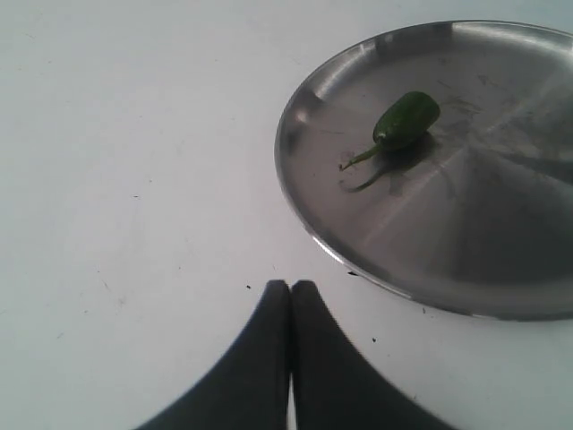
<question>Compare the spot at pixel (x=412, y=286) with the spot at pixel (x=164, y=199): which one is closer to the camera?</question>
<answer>the spot at pixel (x=412, y=286)</answer>
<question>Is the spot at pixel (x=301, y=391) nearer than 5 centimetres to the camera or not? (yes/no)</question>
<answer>no</answer>
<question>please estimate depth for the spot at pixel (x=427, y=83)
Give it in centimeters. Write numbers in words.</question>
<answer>thirty-four centimetres</answer>
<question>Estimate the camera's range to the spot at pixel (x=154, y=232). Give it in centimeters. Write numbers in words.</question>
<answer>twenty-eight centimetres</answer>
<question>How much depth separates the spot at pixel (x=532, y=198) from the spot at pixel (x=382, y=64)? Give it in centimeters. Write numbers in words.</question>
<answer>ten centimetres</answer>
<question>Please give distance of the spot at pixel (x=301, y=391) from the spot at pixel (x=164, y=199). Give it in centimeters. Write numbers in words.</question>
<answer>twenty-five centimetres</answer>
